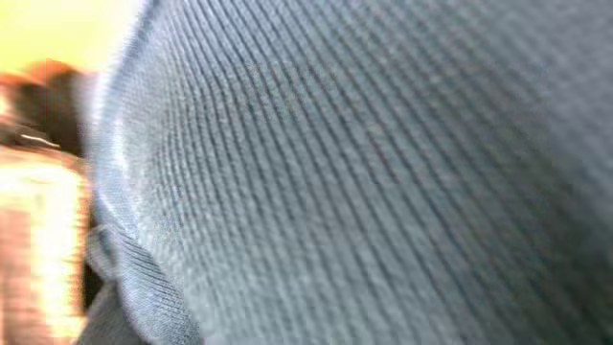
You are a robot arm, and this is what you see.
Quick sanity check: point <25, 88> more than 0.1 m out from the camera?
Yes.
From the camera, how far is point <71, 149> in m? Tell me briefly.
Relative to the camera, point <71, 149> sits at a depth of 0.236 m.
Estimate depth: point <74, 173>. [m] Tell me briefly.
Point <74, 173> sits 0.207 m from the camera.
